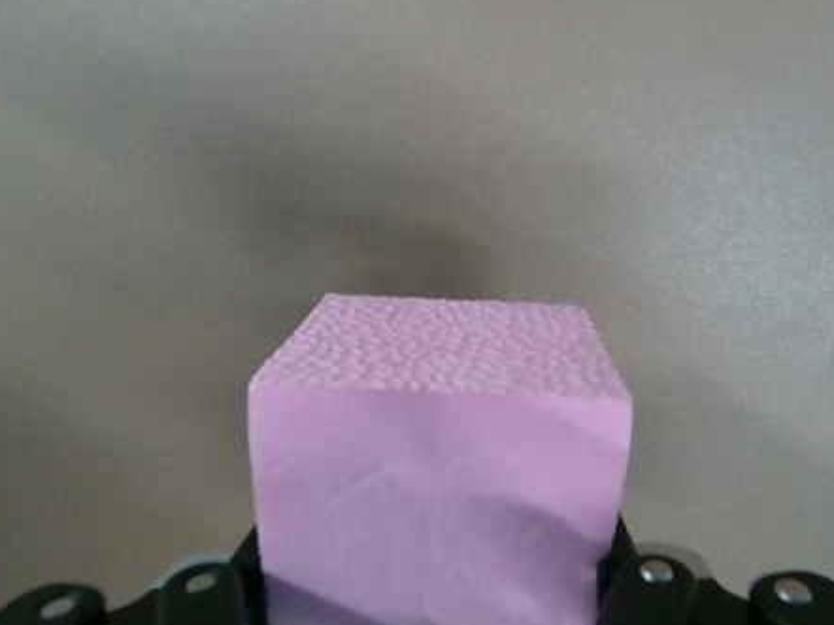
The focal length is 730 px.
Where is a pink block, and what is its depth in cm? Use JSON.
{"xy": [442, 439], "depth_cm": 11.1}
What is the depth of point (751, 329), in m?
0.233
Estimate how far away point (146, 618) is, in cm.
11.0
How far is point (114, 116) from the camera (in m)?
0.252
